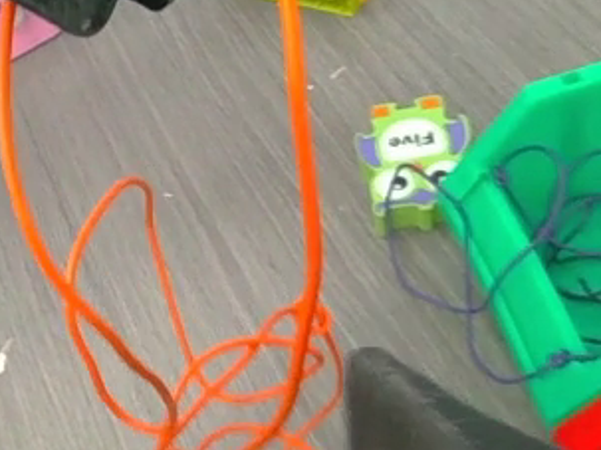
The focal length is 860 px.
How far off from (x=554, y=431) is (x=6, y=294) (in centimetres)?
27.6

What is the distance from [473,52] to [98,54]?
0.227 m

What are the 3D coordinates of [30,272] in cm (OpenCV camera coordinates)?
(-14.7, 2.6, 44.9)

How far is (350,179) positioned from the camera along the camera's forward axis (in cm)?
45.3

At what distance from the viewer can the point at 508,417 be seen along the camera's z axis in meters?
0.370

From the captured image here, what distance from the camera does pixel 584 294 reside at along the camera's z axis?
392 mm

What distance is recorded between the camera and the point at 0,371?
16.43 inches

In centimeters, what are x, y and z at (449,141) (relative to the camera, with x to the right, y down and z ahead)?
(6.9, -4.0, 43.3)

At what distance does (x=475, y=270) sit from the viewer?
14.85 inches

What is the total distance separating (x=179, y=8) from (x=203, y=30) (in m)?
0.029

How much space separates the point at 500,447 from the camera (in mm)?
100

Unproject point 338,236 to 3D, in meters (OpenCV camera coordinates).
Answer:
(0.017, 0.006, 0.433)

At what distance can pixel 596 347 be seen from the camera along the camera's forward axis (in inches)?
14.92

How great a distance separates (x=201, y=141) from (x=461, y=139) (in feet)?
0.464

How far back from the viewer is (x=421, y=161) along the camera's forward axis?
429 mm

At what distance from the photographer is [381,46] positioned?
50.3cm

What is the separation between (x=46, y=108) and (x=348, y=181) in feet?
0.657

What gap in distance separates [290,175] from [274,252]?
1.91 inches
